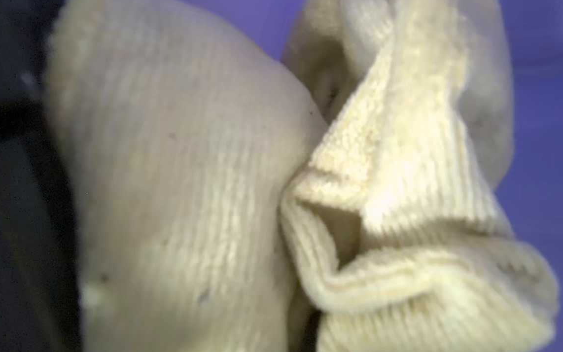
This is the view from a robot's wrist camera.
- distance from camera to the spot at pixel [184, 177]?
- ~6.6 centimeters.
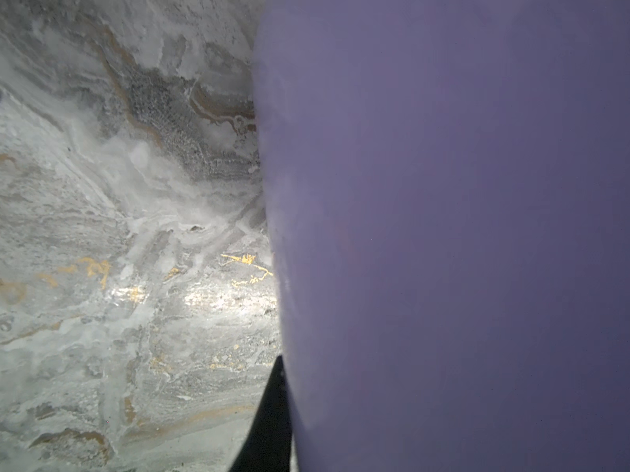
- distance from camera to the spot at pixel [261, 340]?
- ~22.6 centimeters.
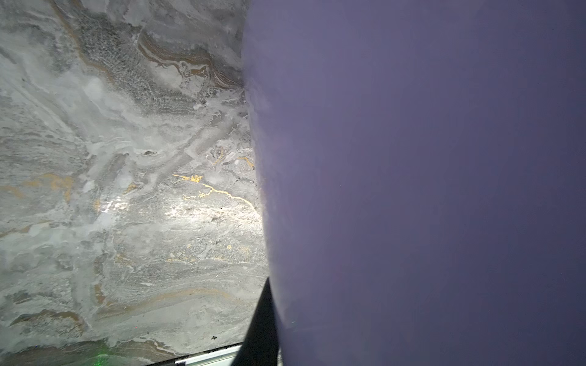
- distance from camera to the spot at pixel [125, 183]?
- ~17.5 centimeters.
